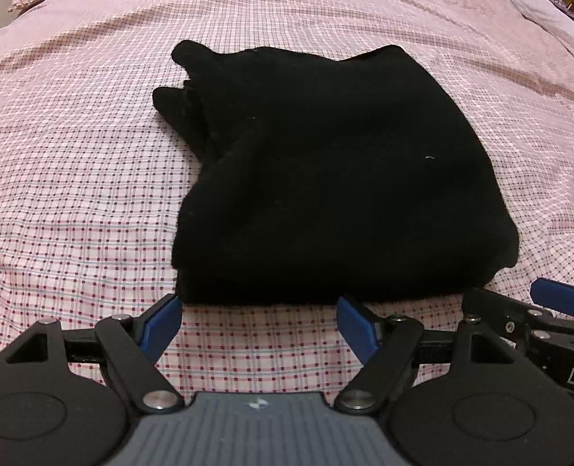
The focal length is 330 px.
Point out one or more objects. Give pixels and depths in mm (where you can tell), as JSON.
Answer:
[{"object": "pale pillow", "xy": [546, 5]}, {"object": "black garment", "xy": [318, 175], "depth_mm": 177}, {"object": "pink checked bedspread", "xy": [37, 192], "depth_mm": 196}]

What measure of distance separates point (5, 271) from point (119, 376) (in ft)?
0.55

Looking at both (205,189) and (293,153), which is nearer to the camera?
(205,189)

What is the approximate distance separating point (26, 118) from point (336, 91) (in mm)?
297

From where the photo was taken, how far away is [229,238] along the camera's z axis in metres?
0.15

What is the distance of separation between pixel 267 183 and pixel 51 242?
0.14 metres

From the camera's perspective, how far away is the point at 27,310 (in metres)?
0.15

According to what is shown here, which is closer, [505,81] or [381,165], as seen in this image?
[381,165]

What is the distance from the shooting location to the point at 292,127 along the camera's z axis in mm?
191

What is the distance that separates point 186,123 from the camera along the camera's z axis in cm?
23.6

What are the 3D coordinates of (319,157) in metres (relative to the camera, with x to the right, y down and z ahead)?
(0.019, -0.042, 0.184)

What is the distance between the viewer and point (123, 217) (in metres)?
0.19

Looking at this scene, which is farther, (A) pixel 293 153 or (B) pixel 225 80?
(B) pixel 225 80

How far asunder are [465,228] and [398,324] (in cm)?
9.9

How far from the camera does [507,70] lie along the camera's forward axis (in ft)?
1.48

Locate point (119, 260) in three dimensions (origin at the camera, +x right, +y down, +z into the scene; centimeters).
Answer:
(-9.6, 1.6, 17.6)

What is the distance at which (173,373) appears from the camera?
14.5 cm

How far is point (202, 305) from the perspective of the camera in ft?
0.55
